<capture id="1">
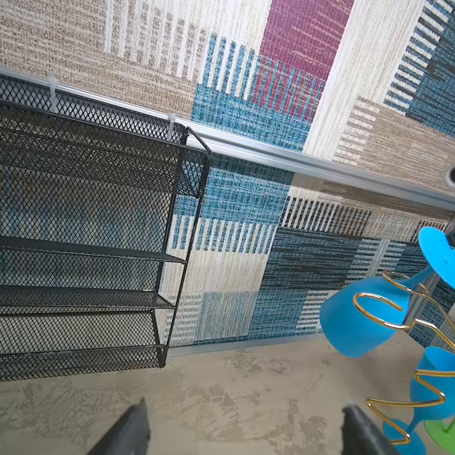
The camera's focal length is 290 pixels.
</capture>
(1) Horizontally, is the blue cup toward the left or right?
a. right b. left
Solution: a
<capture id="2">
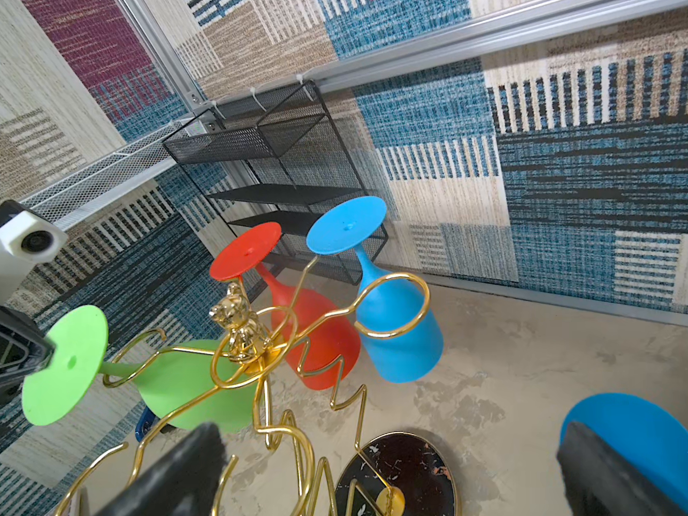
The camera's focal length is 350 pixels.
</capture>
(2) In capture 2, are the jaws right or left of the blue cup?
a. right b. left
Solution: b
